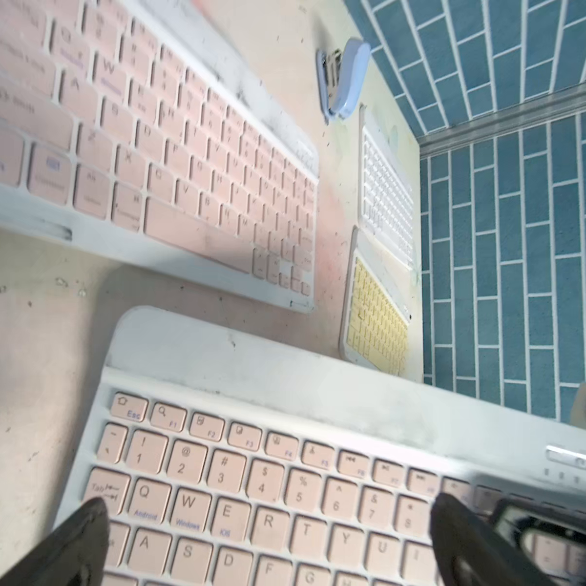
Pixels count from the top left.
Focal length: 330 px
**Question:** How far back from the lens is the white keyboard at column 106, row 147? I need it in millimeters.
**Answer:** 148 mm

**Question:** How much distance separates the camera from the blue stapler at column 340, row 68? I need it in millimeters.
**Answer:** 309 mm

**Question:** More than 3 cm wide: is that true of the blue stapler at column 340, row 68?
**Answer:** yes

